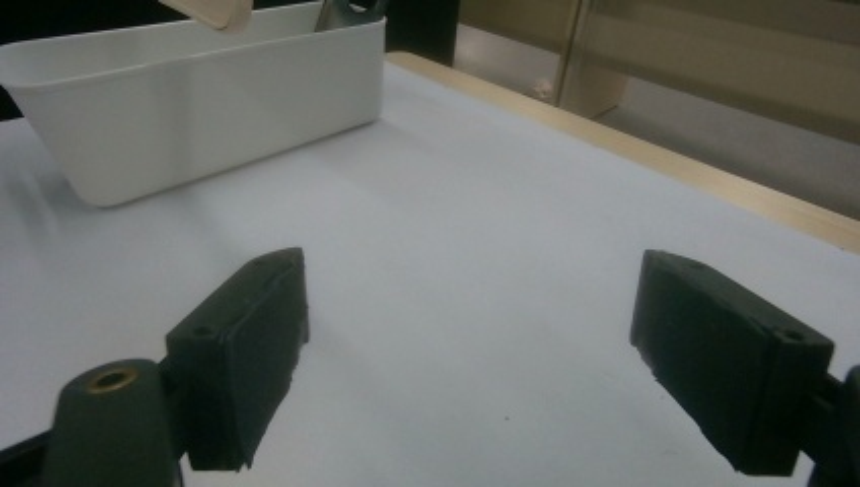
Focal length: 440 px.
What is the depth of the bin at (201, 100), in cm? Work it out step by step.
Real span ≈ 25.3 cm
Edges: (33, 128), (379, 81)
Apparent span = √((379 − 33)² + (128 − 81)²) = 349 px
Depth = focal length × real span / apparent span = 440 × 25.3 / 349 = 31.9 cm
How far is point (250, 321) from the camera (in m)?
0.070
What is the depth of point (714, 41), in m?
1.350
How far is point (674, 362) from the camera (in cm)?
8.4
